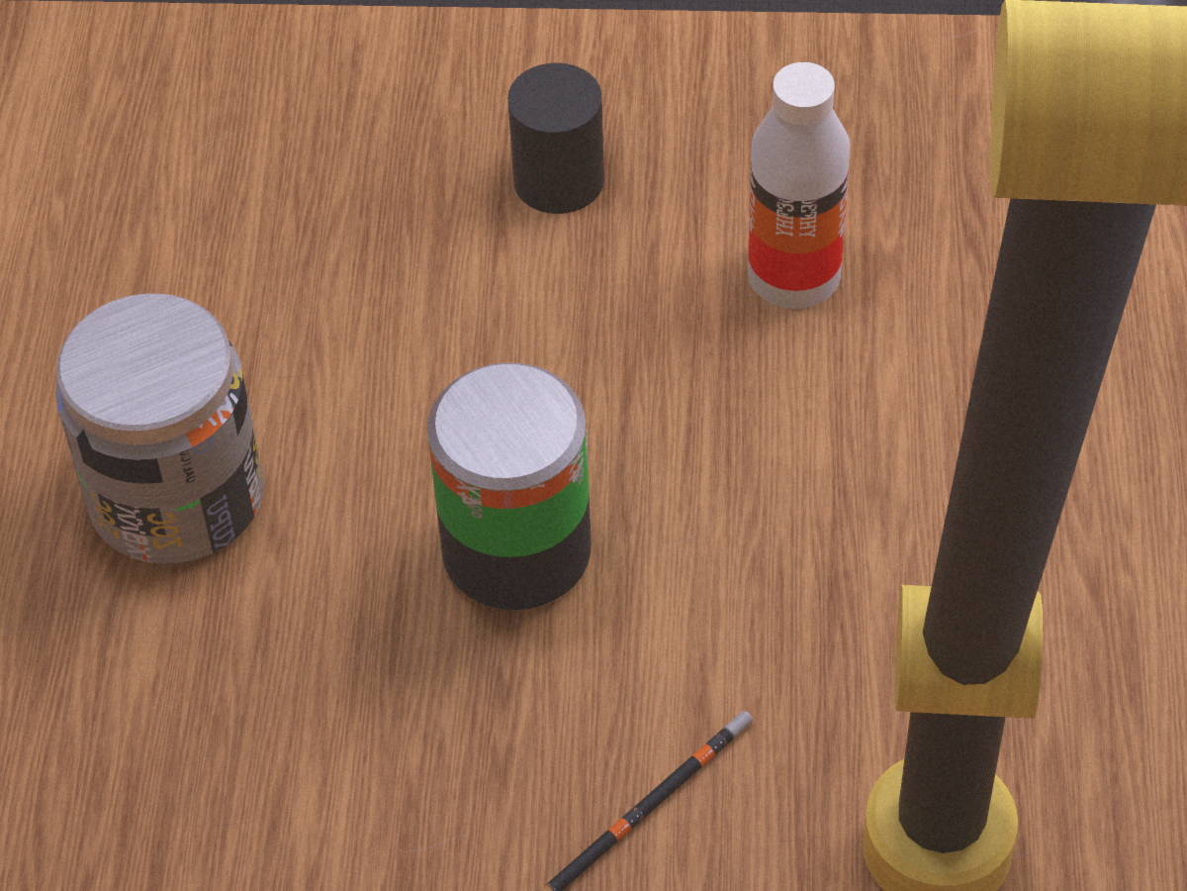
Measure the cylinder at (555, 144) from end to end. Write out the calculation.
True size ≈ 8.1 cm
Endpoints: (553, 62), (558, 213)
Apparent size = √((558 - 553)² + (213 - 62)²) = 151 px
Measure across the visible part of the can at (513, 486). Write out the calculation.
True size ≈ 7.2 cm
Endpoints: (435, 495), (587, 478)
Apparent size = √((587 - 435)² + (495 - 478)²) = 153 px
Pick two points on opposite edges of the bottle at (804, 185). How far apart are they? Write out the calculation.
True size ≈ 4.9 cm
Endpoints: (750, 183), (847, 187)
Apparent size = √((847 - 750)² + (187 - 183)²) = 97 px
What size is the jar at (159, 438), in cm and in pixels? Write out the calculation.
True size ≈ 13.5 cm
Endpoints: (131, 296), (184, 561)
Apparent size = √((184 - 131)² + (561 - 296)²) = 270 px
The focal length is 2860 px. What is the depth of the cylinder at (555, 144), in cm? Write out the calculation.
Depth = focal length × true size / apparent size = 2860 × 8.1 / 151 = 153.4 cm
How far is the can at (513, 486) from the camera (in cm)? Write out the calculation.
Depth = focal length × true size / apparent size = 2860 × 7.2 / 153 = 134.6 cm
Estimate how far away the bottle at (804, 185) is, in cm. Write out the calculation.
Depth = focal length × true size / apparent size = 2860 × 4.9 / 97 = 144.5 cm
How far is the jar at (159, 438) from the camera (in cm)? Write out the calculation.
Depth = focal length × true size / apparent size = 2860 × 13.5 / 270 = 143.0 cm
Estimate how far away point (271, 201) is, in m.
1.560
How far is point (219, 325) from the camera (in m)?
1.365
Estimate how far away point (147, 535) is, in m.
1.395
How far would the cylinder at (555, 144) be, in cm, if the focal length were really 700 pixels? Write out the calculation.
Depth = focal length × true size / apparent size = 700 × 8.1 / 151 = 37.5 cm
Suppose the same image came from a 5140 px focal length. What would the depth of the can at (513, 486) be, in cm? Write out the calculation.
Depth = focal length × true size / apparent size = 5140 × 7.2 / 153 = 241.9 cm
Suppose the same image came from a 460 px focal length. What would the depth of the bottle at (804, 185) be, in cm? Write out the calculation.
Depth = focal length × true size / apparent size = 460 × 4.9 / 97 = 23.2 cm
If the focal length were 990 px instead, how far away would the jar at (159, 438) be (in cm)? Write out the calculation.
Depth = focal length × true size / apparent size = 990 × 13.5 / 270 = 49.5 cm
